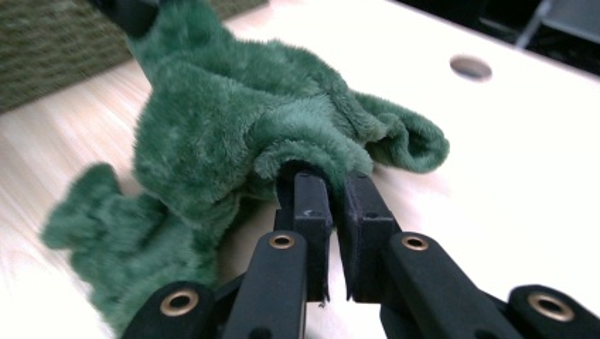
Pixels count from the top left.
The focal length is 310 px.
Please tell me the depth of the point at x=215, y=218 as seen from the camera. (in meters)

0.166 m

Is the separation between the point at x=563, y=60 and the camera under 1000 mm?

nope

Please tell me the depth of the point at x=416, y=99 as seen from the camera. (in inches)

12.8 in

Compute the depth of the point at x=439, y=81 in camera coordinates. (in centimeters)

34.4 cm

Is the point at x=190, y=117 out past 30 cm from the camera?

nope

